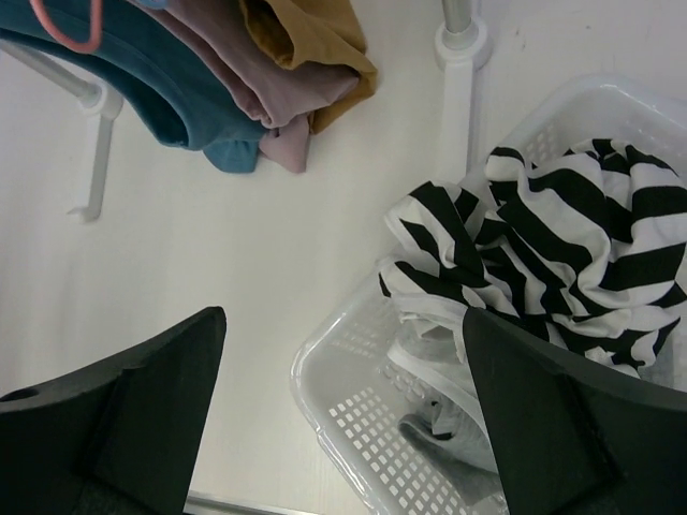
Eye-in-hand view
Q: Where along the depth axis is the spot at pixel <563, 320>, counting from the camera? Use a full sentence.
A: The spot at pixel <563, 320> is at a depth of 11.4 in.
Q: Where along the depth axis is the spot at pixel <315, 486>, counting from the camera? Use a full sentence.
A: The spot at pixel <315, 486> is at a depth of 16.6 in.
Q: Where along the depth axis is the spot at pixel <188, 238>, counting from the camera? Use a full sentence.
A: The spot at pixel <188, 238> is at a depth of 20.8 in.
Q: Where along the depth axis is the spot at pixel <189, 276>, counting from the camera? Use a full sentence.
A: The spot at pixel <189, 276> is at a depth of 20.3 in.
